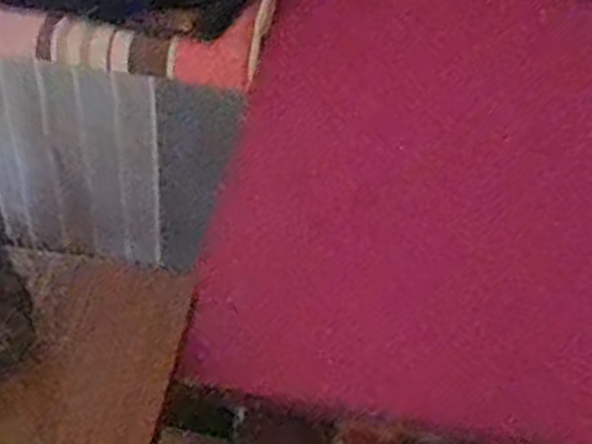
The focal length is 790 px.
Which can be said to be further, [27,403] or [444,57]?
[444,57]

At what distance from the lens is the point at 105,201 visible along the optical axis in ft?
2.792

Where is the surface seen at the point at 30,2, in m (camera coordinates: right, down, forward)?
(-0.259, -0.214, 0.747)

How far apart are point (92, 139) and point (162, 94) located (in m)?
0.106

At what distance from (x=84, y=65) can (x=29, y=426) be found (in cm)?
41.3

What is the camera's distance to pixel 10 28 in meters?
0.727

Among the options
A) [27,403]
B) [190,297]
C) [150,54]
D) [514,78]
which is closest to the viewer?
[27,403]

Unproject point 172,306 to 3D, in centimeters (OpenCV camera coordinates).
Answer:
(-7.1, 4.8, 45.2)

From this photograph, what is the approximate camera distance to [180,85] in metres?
0.720

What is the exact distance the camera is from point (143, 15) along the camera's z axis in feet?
2.371

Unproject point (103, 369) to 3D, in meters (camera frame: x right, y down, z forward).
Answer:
(-0.103, 0.079, 0.421)

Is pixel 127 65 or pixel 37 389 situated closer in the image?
pixel 37 389

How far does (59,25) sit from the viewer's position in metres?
0.727

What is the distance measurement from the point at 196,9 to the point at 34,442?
464 mm

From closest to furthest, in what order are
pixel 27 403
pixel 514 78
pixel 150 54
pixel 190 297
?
pixel 27 403 → pixel 190 297 → pixel 150 54 → pixel 514 78

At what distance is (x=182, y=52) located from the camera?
2.352ft

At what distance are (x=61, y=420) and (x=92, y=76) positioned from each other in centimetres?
41.3

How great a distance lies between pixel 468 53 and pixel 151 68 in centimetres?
33.8

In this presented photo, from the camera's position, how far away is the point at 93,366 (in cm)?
42.3

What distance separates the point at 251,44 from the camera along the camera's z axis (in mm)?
710

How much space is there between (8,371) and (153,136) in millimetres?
394

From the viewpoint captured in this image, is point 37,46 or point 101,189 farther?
point 101,189

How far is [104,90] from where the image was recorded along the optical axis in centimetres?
74.2
